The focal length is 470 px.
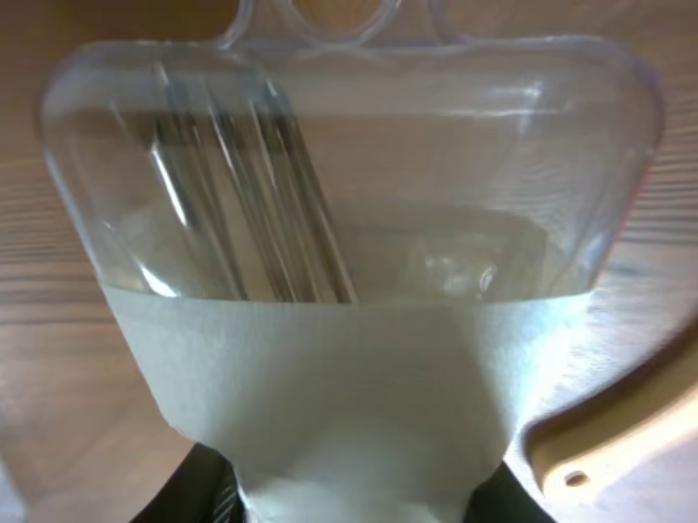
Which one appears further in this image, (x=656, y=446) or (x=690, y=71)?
(x=656, y=446)

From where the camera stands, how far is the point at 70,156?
0.163 m

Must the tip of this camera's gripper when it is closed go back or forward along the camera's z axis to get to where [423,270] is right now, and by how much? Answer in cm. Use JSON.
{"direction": "forward", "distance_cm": 9.0}

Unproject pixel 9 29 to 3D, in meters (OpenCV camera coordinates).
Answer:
(-0.108, -0.074, 0.144)

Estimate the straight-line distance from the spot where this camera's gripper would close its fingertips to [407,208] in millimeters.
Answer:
99

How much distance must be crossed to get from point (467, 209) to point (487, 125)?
31 millimetres

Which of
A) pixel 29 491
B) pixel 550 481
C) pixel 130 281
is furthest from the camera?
pixel 29 491

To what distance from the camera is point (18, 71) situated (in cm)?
15.0

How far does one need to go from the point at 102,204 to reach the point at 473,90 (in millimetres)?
139

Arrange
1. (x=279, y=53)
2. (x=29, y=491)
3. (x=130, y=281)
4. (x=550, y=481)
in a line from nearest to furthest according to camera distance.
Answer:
(x=279, y=53), (x=130, y=281), (x=550, y=481), (x=29, y=491)

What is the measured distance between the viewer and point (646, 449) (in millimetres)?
205

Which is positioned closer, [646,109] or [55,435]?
[646,109]

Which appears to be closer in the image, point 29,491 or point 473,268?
point 473,268

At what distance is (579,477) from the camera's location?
8.59 inches

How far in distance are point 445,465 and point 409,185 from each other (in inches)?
4.59

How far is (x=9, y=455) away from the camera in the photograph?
0.224 meters

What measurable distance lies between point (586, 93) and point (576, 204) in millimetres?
39

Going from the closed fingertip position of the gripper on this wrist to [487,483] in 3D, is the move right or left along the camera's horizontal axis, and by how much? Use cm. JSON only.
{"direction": "right", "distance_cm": 2.3}

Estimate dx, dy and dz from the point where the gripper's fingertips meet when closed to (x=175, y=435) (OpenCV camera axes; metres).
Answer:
(-0.078, 0.048, 0.125)

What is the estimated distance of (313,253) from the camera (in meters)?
0.180

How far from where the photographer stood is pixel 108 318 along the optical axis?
0.625 feet

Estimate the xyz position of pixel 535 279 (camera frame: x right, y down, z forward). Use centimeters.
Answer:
(7.3, 0.7, 18.8)

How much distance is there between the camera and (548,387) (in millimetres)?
210

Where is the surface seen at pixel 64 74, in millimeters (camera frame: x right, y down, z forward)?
(-94, -62, 151)

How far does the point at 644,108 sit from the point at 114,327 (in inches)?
8.43

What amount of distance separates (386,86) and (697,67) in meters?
0.100

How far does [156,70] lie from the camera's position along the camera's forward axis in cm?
15.2
